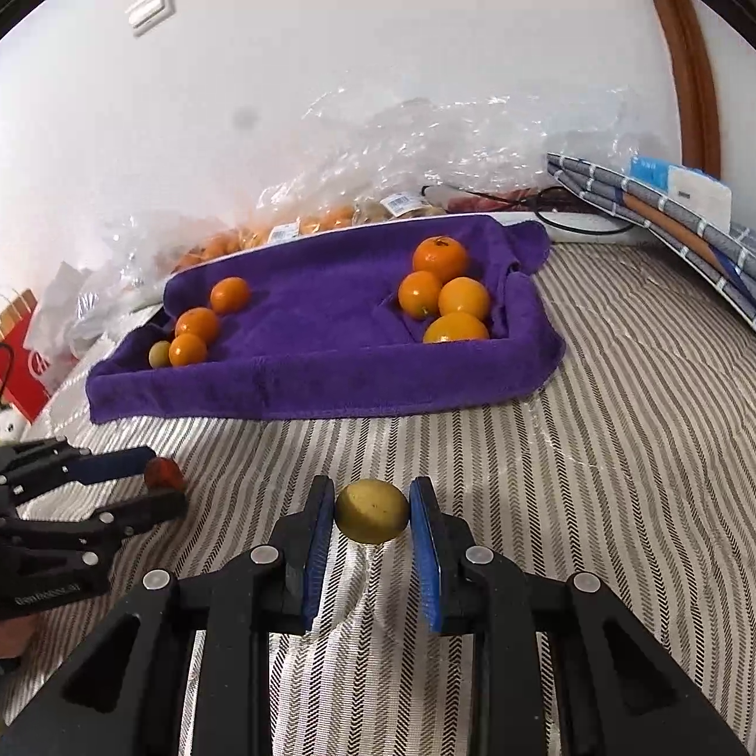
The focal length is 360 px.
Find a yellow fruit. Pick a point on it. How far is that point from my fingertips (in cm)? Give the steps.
Where the fingertips would meet: at (373, 494), depth ≈ 12.9 cm
Yellow fruit: at (370, 511), depth ≈ 10.8 cm
Forward = object depth - fingertip depth = 10.8 - 12.9 = -2.1 cm
Right of the fingertips ≈ -0.1 cm
Down from the fingertips ≈ 0.0 cm
Straight-line distance = √(forward² + right² + down²) = √((-2.1)² + (-0.1)² + 0.0²) = 2.1 cm
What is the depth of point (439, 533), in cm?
8.7
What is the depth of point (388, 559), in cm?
13.2
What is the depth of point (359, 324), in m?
0.250
